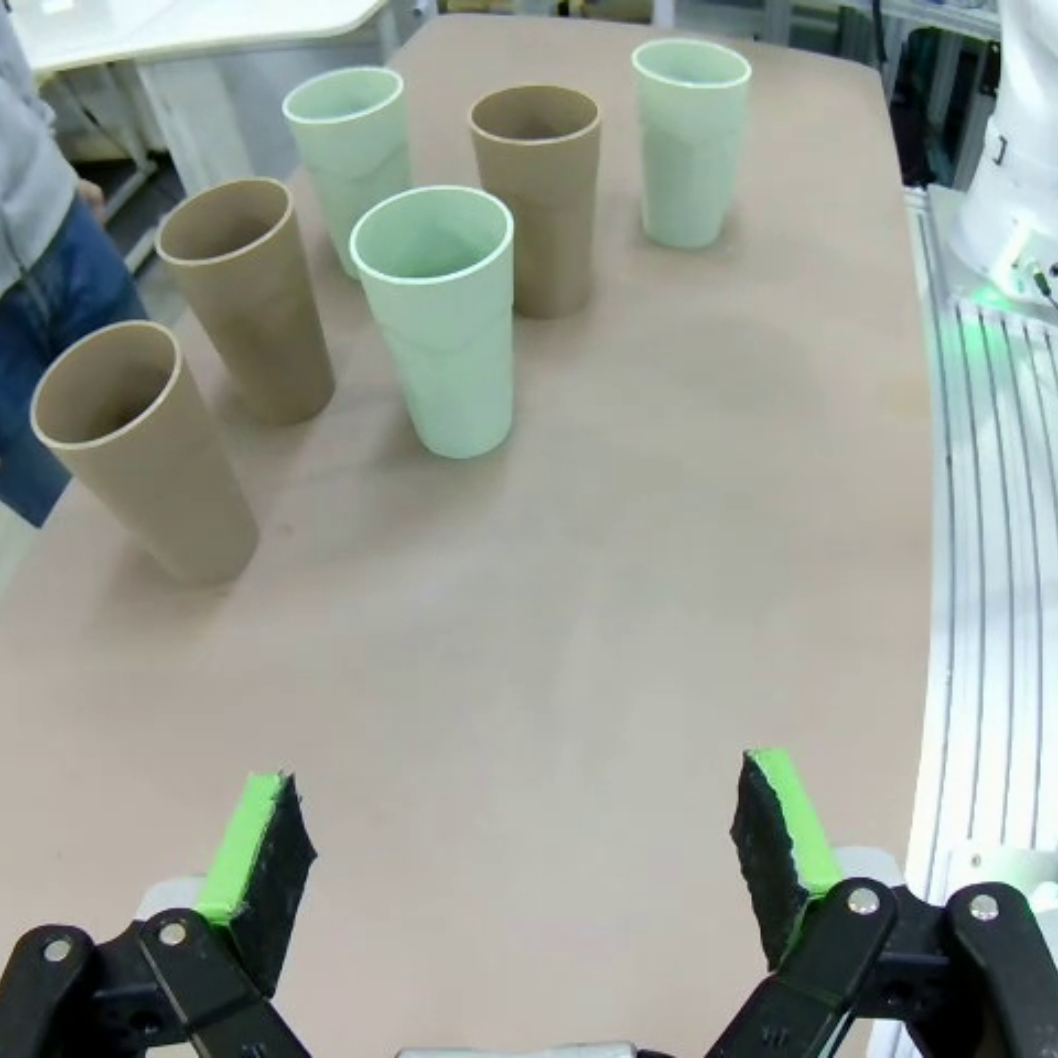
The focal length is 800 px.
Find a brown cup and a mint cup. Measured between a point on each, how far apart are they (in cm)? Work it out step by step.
Brown cup: at (212, 274), depth ≈ 42.9 cm
Mint cup: at (433, 252), depth ≈ 46.1 cm
Difference across the image ≈ 12.8 cm
Depth difference = 46.1 − 42.9 = 3.2 cm
Distance = √(difference across the image² + depth difference²) = √(12.8² + 3.2²) = 13.2 cm
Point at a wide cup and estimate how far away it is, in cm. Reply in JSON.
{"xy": [150, 428], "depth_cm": 36.9}
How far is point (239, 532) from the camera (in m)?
0.484
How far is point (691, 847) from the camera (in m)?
0.377
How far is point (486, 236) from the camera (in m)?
0.437
